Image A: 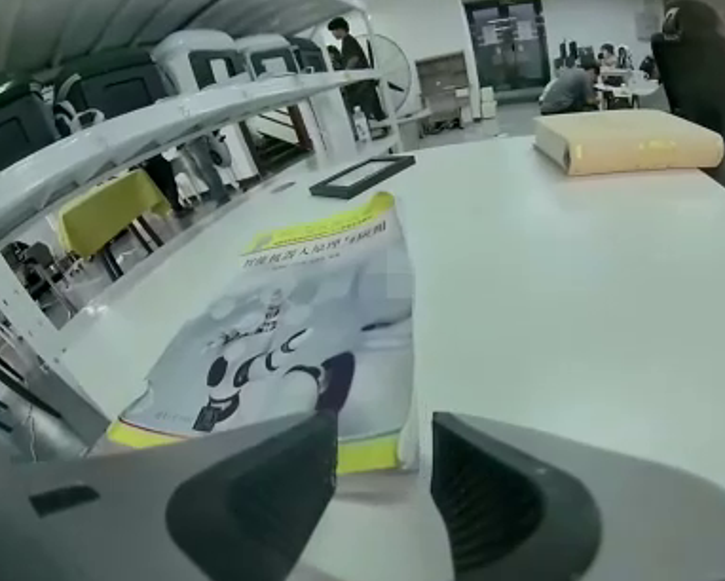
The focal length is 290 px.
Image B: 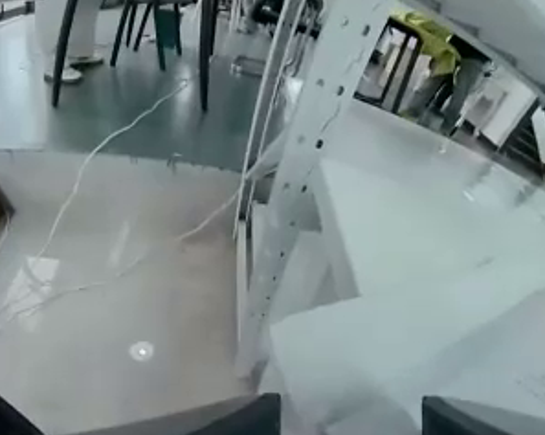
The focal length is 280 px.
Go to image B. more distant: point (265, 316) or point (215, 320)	point (215, 320)
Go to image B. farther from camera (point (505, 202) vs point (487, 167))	point (487, 167)
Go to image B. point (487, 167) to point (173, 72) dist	1.80 metres
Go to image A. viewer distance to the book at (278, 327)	0.19 metres
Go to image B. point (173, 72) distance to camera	1.70 metres
